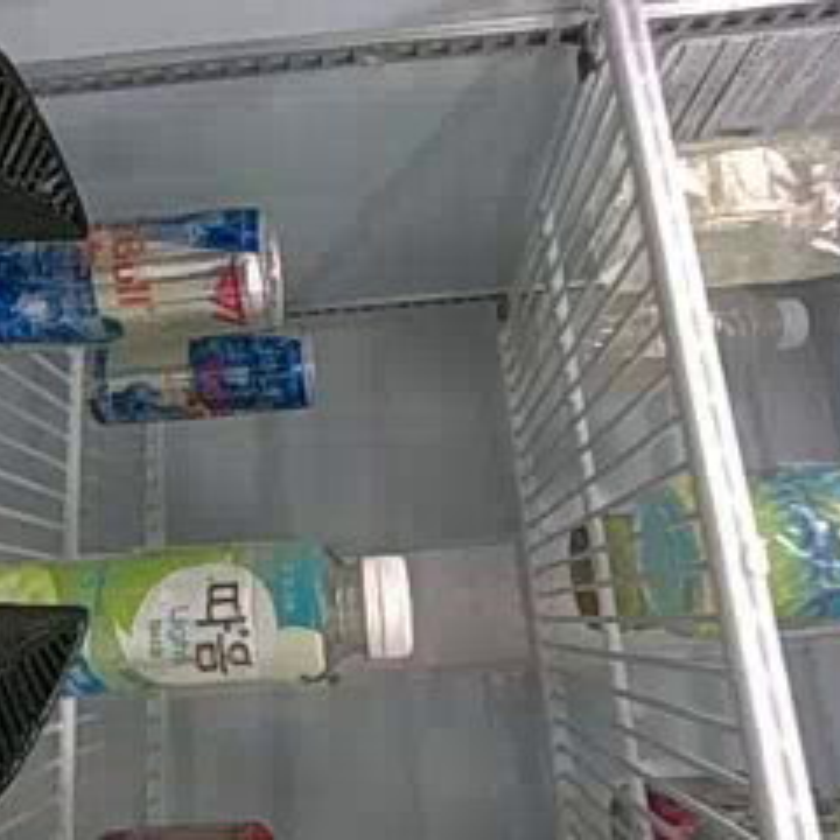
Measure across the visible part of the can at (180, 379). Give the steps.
Actual span ≈ 12.9 cm
Edges: (94, 386), (314, 369)
Apparent span = √((314 − 94)² + (386 − 369)²) = 221 px
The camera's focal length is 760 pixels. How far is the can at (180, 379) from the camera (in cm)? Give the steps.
Depth = focal length × actual span ÷ apparent span = 760 × 12.9 ÷ 221 = 44.4 cm
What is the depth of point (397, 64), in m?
0.340
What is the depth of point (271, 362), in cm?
44.3
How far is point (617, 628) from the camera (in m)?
0.380
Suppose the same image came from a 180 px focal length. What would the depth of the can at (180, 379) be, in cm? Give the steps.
Depth = focal length × actual span ÷ apparent span = 180 × 12.9 ÷ 221 = 10.5 cm
